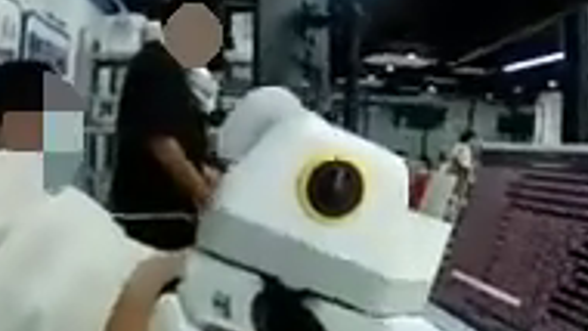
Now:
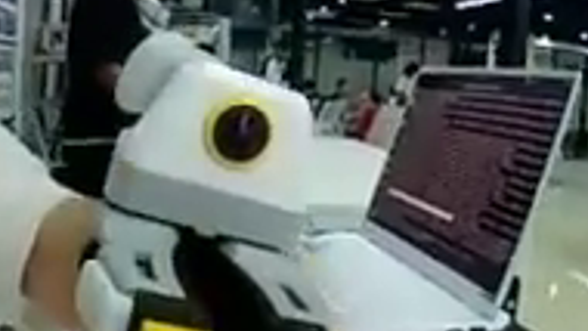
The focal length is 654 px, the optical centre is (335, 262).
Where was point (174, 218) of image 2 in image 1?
moved
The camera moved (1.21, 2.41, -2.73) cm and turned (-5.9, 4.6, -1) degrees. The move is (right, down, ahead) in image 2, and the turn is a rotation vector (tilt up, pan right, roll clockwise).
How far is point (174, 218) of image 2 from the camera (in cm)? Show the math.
In image 1: it moved, so can't triangulate
Depth by eye ≈ 24.5 cm
